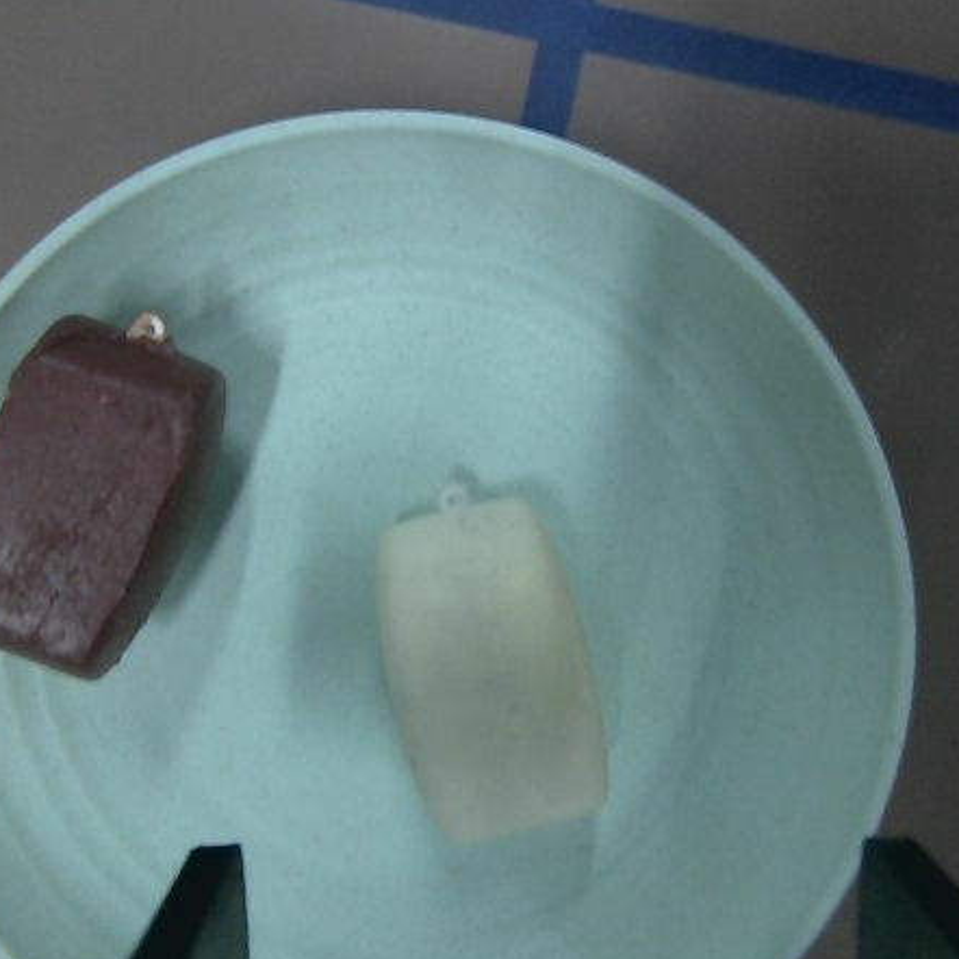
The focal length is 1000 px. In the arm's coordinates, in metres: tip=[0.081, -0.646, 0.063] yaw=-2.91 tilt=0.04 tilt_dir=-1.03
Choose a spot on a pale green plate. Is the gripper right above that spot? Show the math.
Pale green plate: at (426, 296)
Where the gripper would land: (536, 805)
Gap right in the picture ~ -0.020 m
Gap up in the picture ~ 0.097 m
Picture right, in the arm's axes = (cos(yaw), sin(yaw)) = (cos(-2.91), sin(-2.91)) = (-0.973, -0.230)
Picture up, in the arm's axes = (-sin(yaw), cos(yaw)) = (0.230, -0.973)
Move = gap right * picture right + gap up * picture up = -0.020 * (-0.973, -0.230) + 0.097 * (0.230, -0.973) = (0.042, -0.090) m
Target = tip + move = (0.081, -0.646) + (0.042, -0.090) = (0.123, -0.736) m
Length of the move = sqrt(0.042**2 + (-0.090)**2) = 0.099 m
Lined up (within 0.02 m)? 0.099 >= 0.02, so no
